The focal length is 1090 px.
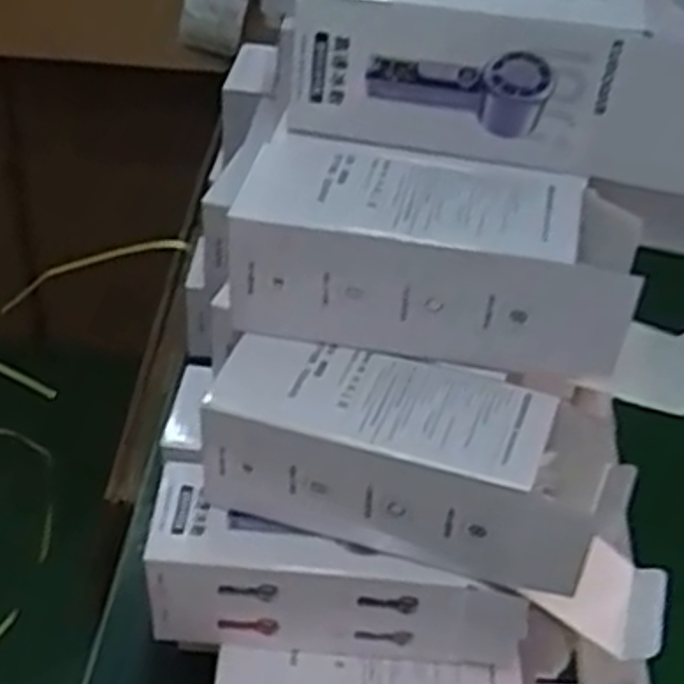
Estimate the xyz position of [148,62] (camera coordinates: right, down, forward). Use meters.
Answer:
(-0.282, -0.402, 1.616)

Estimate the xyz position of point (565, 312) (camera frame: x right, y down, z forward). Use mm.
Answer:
(102, -13, 522)

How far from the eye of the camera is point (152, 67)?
162.3 centimetres

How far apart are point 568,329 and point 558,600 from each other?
12.9 cm

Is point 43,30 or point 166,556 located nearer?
point 166,556

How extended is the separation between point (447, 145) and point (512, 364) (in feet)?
0.388

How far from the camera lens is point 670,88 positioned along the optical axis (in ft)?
1.760

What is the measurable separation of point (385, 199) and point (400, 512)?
15.6 centimetres

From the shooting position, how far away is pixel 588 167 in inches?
22.16

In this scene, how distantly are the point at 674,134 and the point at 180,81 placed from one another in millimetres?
1172

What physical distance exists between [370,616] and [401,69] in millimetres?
273

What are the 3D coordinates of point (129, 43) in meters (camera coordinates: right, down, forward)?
(-0.301, -0.418, 1.572)

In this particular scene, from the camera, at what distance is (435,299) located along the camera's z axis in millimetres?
535

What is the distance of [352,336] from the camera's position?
558 millimetres

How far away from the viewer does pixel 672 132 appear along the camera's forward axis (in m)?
0.545

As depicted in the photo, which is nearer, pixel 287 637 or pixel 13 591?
pixel 287 637

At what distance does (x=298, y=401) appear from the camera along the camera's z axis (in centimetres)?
53.3

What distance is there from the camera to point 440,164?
0.581 m

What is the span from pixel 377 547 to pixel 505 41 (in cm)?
24.7

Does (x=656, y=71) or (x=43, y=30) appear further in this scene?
(x=43, y=30)

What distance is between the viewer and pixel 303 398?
1.772 feet
